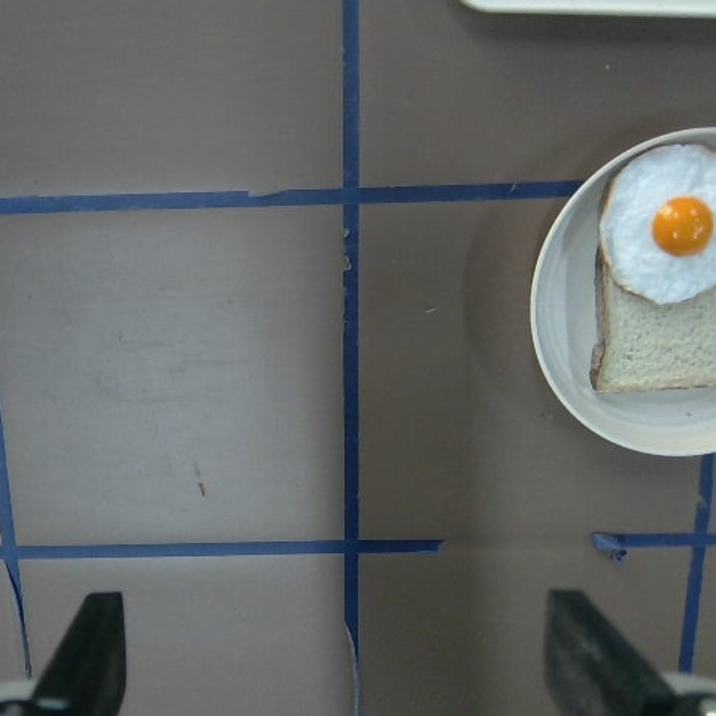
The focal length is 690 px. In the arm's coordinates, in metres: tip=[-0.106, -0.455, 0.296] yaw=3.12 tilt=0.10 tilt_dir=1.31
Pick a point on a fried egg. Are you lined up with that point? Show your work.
Fried egg: at (674, 220)
Where the gripper would land: (305, 354)
Gap right in the image ≈ 0.215 m
Gap up in the image ≈ 0.088 m
Image right, in the arm's axes = (cos(yaw), sin(yaw)) = (cos(3.12), sin(3.12)) = (-1.000, 0.022)
Image up, in the arm's axes = (-sin(yaw), cos(yaw)) = (-0.022, -1.000)
Move = gap right × image right + gap up × image up = 0.215 × (-1.000, 0.022) + 0.088 × (-0.022, -1.000) = (-0.217, -0.083) m
Target = tip + move = (-0.106, -0.455) + (-0.217, -0.083) = (-0.323, -0.538) m
Length of the move = √((-0.217)² + (-0.083)²) = 0.232 m
Lined up (within 0.02 m)? 0.232 ≥ 0.02, so no
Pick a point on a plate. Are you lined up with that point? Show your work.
Plate: at (697, 421)
Where the gripper would land: (305, 354)
Gap right in the image ≈ 0.258 m
Gap up in the image ≈ -0.043 m
Image right, in the arm's axes = (cos(yaw), sin(yaw)) = (cos(3.12), sin(3.12)) = (-1.000, 0.022)
Image up, in the arm's axes = (-sin(yaw), cos(yaw)) = (-0.022, -1.000)
Move = gap right × image right + gap up × image up = 0.258 × (-1.000, 0.022) + (-0.043) × (-0.022, -1.000) = (-0.257, 0.049) m
Target = tip + move = (-0.106, -0.455) + (-0.257, 0.049) = (-0.363, -0.406) m
Length of the move = √((-0.257)² + 0.049²) = 0.262 m
Lined up (within 0.02 m)? 0.262 ≥ 0.02, so no
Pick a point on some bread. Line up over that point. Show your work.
Bread: at (691, 343)
Where the gripper would land: (305, 354)
Gap right in the image ≈ 0.243 m
Gap up in the image ≈ 0.011 m
Image right, in the arm's axes = (cos(yaw), sin(yaw)) = (cos(3.12), sin(3.12)) = (-1.000, 0.022)
Image up, in the arm's axes = (-sin(yaw), cos(yaw)) = (-0.022, -1.000)
Move = gap right × image right + gap up × image up = 0.243 × (-1.000, 0.022) + 0.011 × (-0.022, -1.000) = (-0.243, -0.006) m
Target = tip + move = (-0.106, -0.455) + (-0.243, -0.006) = (-0.349, -0.461) m
Length of the move = √((-0.243)² + (-0.006)²) = 0.243 m
Lined up to begin with (within 0.02 m)? 0.243 ≥ 0.02, so no
